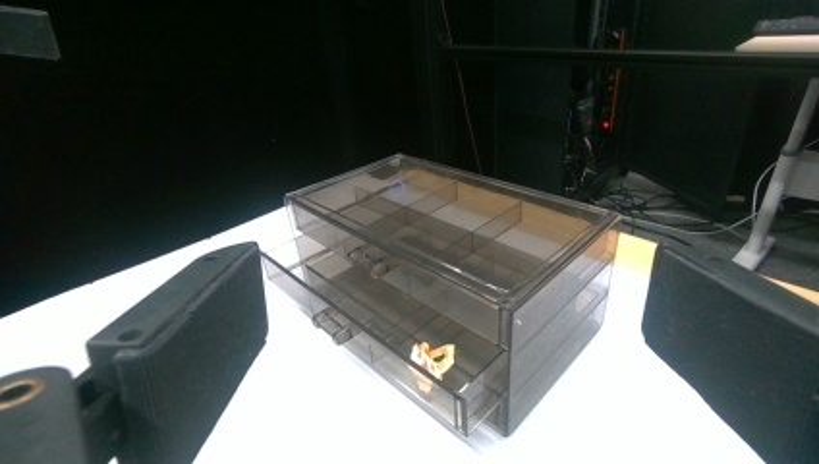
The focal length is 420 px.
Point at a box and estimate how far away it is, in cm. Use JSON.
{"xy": [441, 265], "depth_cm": 25.2}
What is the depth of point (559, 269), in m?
0.241
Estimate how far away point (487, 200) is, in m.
0.365
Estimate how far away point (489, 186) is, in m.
0.364
